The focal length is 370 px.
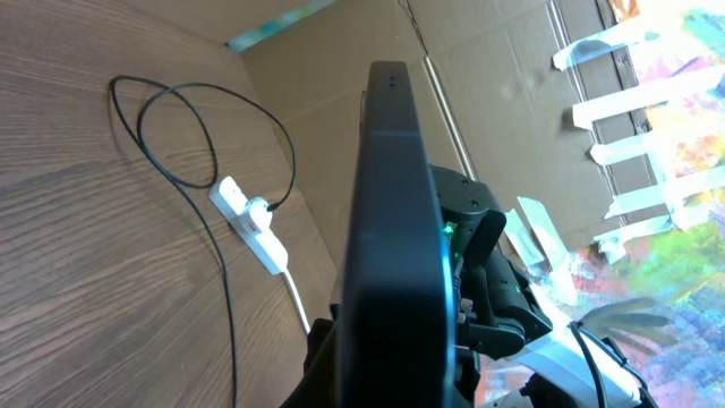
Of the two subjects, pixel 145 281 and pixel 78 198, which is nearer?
pixel 78 198

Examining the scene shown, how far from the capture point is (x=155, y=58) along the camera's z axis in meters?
0.61

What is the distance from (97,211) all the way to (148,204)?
0.08 m

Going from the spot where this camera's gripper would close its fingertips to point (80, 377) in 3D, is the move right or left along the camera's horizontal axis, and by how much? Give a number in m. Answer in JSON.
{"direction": "left", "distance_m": 0.254}

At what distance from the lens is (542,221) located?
3.092ft

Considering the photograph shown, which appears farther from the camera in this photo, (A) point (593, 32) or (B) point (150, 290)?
(A) point (593, 32)

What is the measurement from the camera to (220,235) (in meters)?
0.60

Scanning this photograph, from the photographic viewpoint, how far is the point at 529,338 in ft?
0.98

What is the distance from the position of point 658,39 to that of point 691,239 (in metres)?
0.49

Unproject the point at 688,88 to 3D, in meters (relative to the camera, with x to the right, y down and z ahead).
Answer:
(0.745, -0.266, 0.836)

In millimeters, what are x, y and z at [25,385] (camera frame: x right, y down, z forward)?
(-268, 144, 290)

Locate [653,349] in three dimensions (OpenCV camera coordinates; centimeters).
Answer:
(78.6, 39.3, 98.8)

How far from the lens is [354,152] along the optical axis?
97.7 centimetres

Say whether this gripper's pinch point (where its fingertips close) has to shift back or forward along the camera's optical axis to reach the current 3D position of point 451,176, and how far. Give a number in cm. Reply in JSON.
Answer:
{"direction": "forward", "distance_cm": 17.4}

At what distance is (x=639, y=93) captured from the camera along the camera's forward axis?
849mm

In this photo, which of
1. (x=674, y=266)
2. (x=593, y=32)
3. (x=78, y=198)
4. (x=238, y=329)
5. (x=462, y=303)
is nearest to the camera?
(x=462, y=303)

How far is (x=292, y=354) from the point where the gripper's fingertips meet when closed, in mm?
634

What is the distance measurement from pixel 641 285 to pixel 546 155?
1.408 feet

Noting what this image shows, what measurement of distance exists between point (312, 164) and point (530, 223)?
23.43 inches

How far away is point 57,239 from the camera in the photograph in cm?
35.5

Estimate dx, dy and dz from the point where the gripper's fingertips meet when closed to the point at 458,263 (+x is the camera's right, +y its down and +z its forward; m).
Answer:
(0.069, 0.008, 0.168)

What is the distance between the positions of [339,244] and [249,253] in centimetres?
40.1

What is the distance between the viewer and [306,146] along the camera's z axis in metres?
0.99

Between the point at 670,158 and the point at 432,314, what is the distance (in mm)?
1101

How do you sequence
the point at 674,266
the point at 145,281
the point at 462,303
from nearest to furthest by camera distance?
the point at 462,303 < the point at 145,281 < the point at 674,266

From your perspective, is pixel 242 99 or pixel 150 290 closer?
pixel 150 290

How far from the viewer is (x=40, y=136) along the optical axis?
37.7cm
